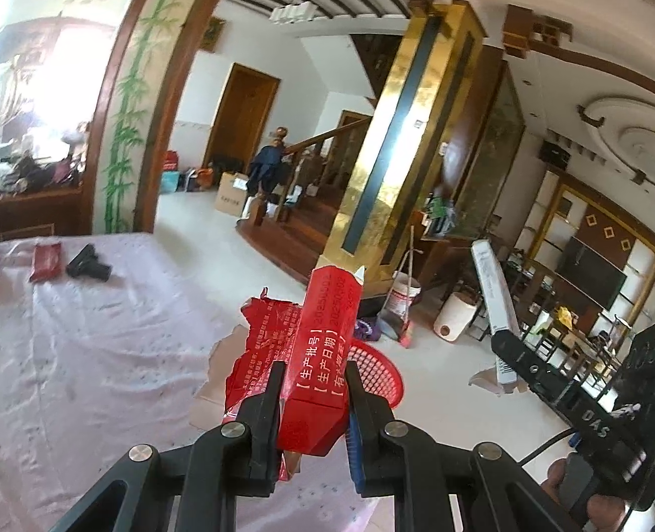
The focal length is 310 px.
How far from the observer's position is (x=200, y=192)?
13.649 ft

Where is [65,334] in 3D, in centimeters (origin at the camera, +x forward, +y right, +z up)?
(37.2, -44.9, -10.6)

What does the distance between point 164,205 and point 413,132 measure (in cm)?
290.7

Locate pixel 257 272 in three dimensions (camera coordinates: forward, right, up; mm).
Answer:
(2543, -587, -55)

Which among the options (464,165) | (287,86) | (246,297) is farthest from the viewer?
(287,86)

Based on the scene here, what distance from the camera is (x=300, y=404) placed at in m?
0.081

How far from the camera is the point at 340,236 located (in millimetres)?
2277

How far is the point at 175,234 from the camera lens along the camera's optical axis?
2701mm

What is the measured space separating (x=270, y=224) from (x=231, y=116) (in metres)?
2.495

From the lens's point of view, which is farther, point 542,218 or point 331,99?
point 331,99

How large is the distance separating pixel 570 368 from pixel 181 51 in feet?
14.814

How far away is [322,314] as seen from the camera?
10.8 cm

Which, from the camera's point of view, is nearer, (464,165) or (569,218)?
(464,165)

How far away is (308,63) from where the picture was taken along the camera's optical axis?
4727 mm

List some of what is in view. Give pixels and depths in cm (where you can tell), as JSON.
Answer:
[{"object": "cloth-covered tabletop", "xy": [42, 358]}, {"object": "torn red wrapper", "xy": [262, 343], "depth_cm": 13.8}, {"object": "red carton", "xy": [322, 348], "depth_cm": 9.7}]

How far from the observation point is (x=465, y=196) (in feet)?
10.719

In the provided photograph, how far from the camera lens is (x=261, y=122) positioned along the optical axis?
189.59 inches

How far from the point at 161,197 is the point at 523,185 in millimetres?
5496
